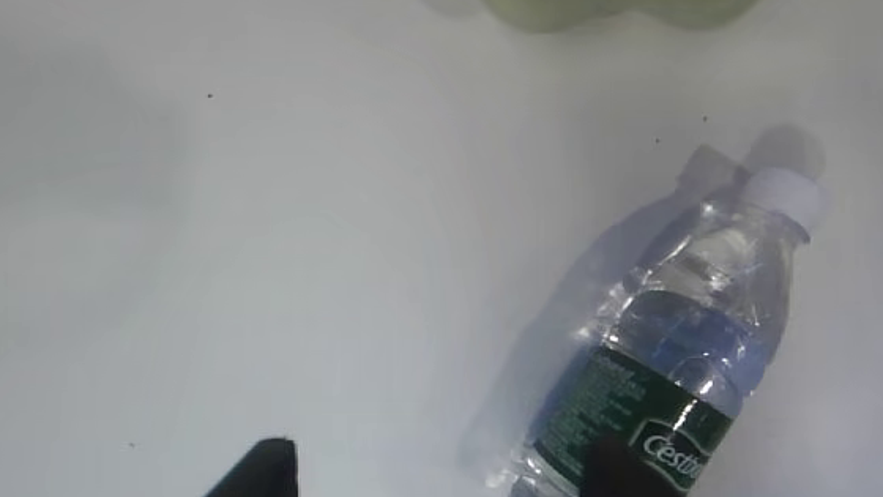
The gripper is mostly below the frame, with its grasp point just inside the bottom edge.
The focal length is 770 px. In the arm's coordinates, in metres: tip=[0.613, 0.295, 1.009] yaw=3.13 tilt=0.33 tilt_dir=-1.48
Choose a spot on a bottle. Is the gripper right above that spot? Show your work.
Bottle: at (683, 336)
Going straight down, the gripper lands at: (448, 337)
Gap right in the picture ~ 0.089 m
Gap up in the picture ~ 0.007 m
Picture right, in the arm's axes = (cos(yaw), sin(yaw)) = (cos(3.13), sin(3.13)) = (-1.000, 0.012)
Picture up, in the arm's axes = (-sin(yaw), cos(yaw)) = (-0.012, -1.000)
Move = gap right * picture right + gap up * picture up = 0.089 * (-1.000, 0.012) + 0.007 * (-0.012, -1.000) = (-0.089, -0.006) m
Target = tip + move = (0.613, 0.295) + (-0.089, -0.006) = (0.524, 0.289) m
Distance to move = sqrt((-0.089)**2 + (-0.006)**2) = 0.089 m
Lined up (within 0.02 m)? 0.089 >= 0.02, so no
